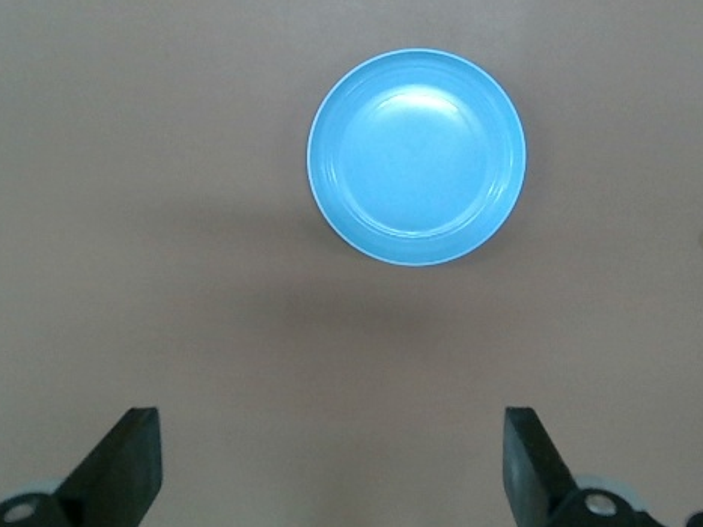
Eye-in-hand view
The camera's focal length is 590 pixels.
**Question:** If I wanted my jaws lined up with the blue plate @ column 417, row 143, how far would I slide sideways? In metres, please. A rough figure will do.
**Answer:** right: 0.05 m

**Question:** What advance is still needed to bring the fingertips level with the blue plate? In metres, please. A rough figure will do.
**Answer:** approximately 0.39 m

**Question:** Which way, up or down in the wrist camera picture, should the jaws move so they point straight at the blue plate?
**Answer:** up

